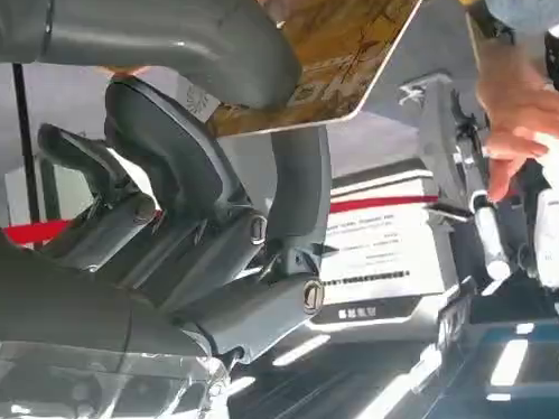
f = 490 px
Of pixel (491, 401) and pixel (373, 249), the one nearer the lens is pixel (491, 401).
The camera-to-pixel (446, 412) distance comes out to 395 centimetres.
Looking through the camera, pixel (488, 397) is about 390 centimetres away.
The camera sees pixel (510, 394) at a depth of 382 centimetres.
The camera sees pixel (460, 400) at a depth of 403 centimetres.
